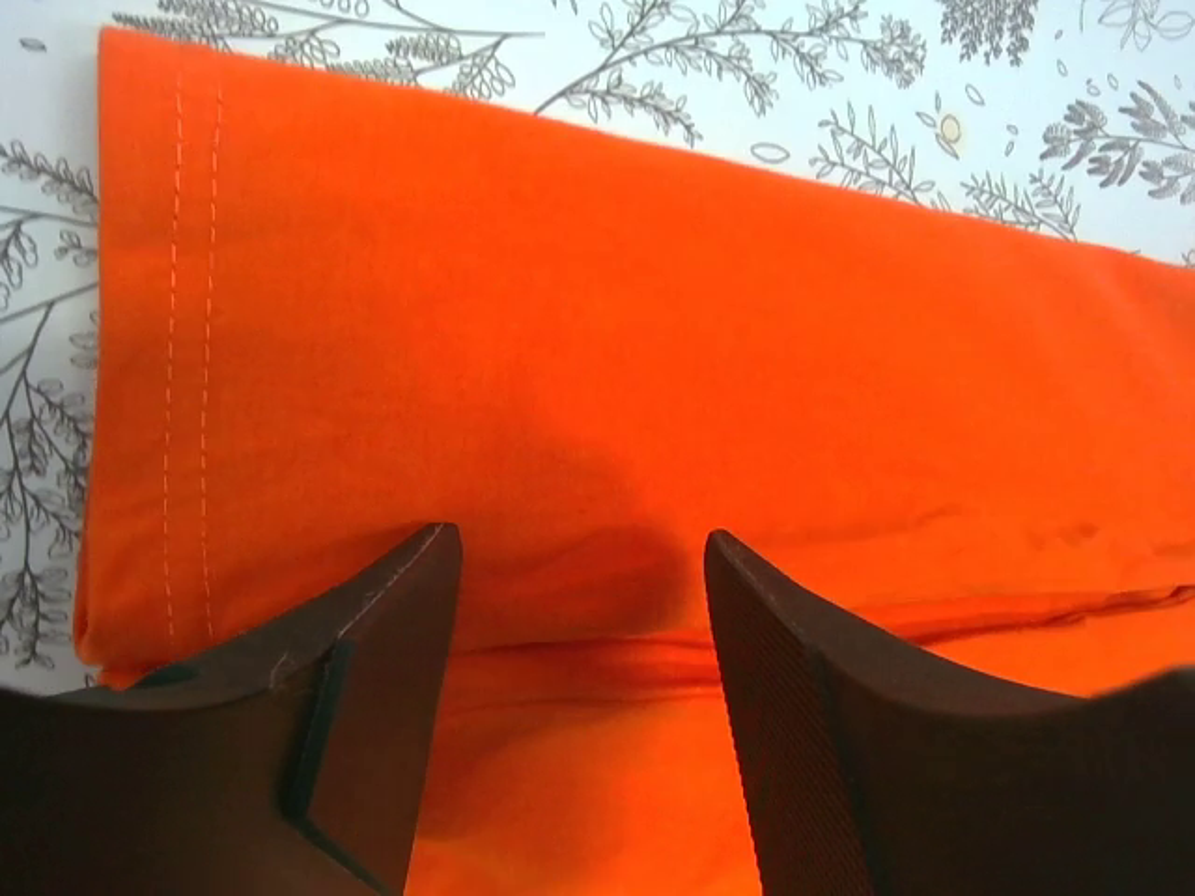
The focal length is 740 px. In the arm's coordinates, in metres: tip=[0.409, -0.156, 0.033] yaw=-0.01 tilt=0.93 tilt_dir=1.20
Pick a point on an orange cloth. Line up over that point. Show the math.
Orange cloth: at (400, 308)
Where the gripper would land: (558, 537)
Error right in the picture ≈ -0.033 m
Error up in the picture ≈ 0.047 m
Picture right, in the arm's axes = (cos(yaw), sin(yaw)) = (cos(-0.01), sin(-0.01)) = (1.000, -0.010)
Picture up, in the arm's axes = (-sin(yaw), cos(yaw)) = (0.010, 1.000)
Move = error right × picture right + error up × picture up = -0.033 × (1.000, -0.010) + 0.047 × (0.010, 1.000) = (-0.033, 0.047) m
Target = tip + move = (0.409, -0.156) + (-0.033, 0.047) = (0.376, -0.109) m
Distance to move = √((-0.033)² + 0.047²) = 0.057 m
Lined up before the move (within 0.02 m)? 0.057 ≥ 0.02, so no
